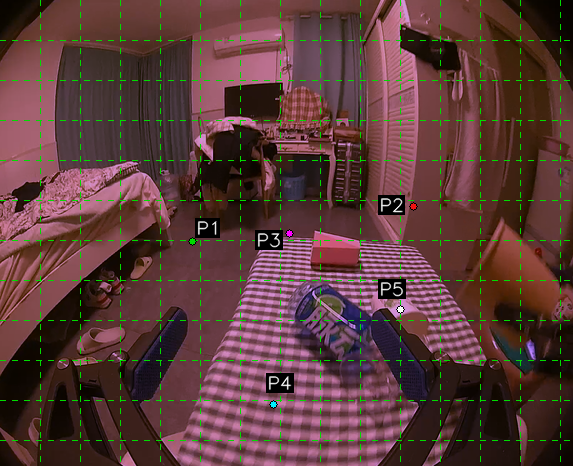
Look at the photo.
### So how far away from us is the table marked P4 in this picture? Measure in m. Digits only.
0.19

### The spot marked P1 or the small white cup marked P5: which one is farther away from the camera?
spot marked P1

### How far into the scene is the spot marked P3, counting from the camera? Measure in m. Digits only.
1.79

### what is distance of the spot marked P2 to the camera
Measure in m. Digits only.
1.12

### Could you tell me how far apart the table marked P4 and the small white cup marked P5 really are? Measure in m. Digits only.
0.18

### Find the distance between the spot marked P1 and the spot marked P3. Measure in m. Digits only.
0.78

